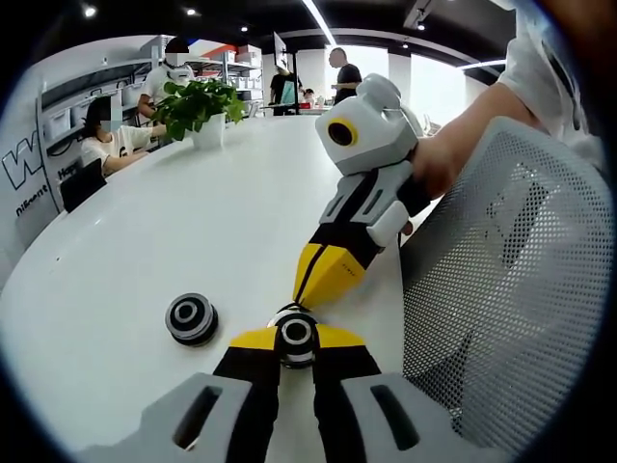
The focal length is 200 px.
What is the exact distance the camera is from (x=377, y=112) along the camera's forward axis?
13.1 cm

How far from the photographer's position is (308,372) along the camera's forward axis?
0.377 feet

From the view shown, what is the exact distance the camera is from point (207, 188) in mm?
354

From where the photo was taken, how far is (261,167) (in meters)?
0.430

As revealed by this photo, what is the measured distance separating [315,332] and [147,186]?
0.554m

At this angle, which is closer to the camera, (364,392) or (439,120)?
(364,392)

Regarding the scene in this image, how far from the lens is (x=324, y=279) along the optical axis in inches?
5.06

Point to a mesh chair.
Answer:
(501, 289)

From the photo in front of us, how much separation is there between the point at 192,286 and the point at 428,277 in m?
0.233

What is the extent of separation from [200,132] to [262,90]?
14.002ft

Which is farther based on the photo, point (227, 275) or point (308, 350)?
point (227, 275)

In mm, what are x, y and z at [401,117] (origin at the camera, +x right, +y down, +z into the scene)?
(80, -98, 136)

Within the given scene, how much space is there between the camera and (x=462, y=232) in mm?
149

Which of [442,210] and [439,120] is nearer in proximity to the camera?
[442,210]

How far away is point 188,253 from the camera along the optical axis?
210 mm

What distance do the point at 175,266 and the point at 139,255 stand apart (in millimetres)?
79

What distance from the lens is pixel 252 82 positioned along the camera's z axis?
3223 mm

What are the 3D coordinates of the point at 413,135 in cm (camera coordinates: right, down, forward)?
(9.4, -8.7, 14.5)

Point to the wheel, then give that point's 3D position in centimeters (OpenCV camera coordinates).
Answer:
[296,333], at (-0.6, 6.7, 12.7)
